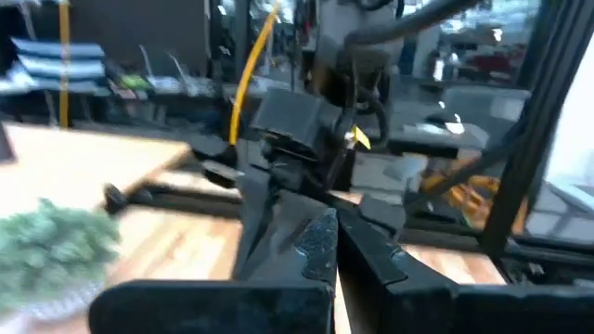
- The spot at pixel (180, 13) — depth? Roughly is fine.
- The spot at pixel (180, 13) sits about 2.98 m away.
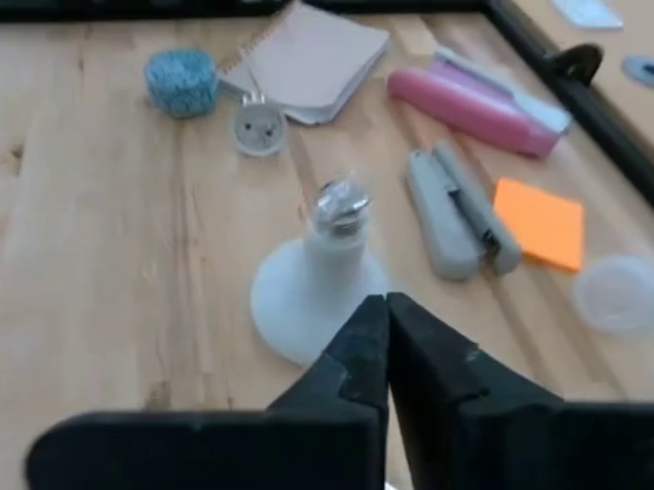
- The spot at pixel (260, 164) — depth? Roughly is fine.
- The spot at pixel (260, 164) sits about 0.38 m away.
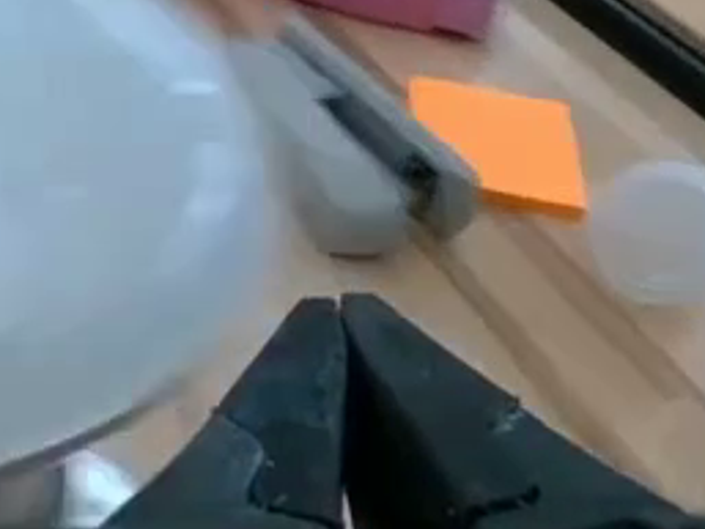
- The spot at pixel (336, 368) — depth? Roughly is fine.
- The spot at pixel (336, 368) sits about 0.08 m away.
